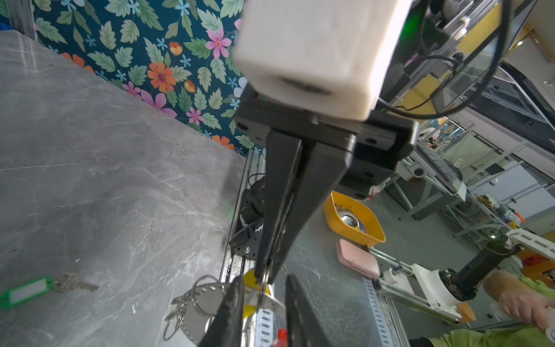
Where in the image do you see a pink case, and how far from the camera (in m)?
(357, 261), 0.611 m

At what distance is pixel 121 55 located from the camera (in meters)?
0.596

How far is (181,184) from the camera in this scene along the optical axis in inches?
19.35

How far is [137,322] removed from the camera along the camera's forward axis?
29.6cm

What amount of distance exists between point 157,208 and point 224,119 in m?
0.388

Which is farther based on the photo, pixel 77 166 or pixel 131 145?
pixel 131 145

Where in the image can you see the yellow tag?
(249, 290)

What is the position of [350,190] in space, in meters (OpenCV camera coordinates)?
(0.064, 0.011, 0.149)

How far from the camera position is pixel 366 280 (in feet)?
2.045

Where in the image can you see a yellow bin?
[354,222]

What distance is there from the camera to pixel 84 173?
1.266 ft

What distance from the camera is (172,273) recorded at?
0.362 m

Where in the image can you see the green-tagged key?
[21,293]

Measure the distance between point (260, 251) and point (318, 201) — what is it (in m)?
0.043

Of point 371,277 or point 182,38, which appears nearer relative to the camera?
point 182,38

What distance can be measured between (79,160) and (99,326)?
0.300 metres

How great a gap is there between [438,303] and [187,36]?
1.142 meters

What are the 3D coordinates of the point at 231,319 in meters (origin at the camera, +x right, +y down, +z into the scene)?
(-0.011, 0.044, 0.064)

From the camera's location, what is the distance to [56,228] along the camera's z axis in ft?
1.029

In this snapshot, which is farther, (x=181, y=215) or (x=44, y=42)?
(x=44, y=42)

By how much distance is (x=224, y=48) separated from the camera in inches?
22.55
